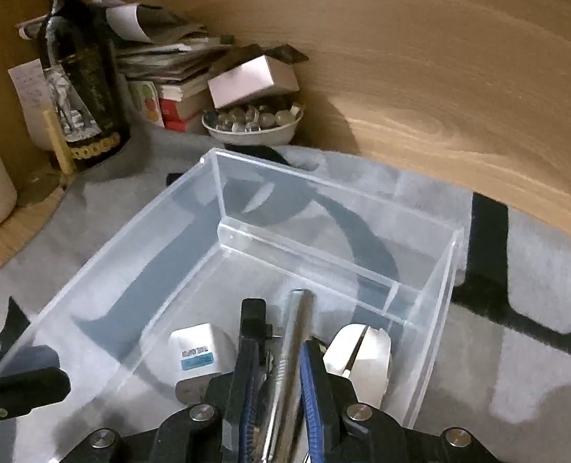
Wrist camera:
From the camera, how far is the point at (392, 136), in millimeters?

341 mm.

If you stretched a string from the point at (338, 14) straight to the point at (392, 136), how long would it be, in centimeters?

That's roughly 15.1 cm.

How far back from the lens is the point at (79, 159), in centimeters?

Somewhere near 28.5 cm.

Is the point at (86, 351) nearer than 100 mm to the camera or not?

No

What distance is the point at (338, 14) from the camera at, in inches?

Somewhere near 10.9 in.

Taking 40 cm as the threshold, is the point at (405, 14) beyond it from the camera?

No

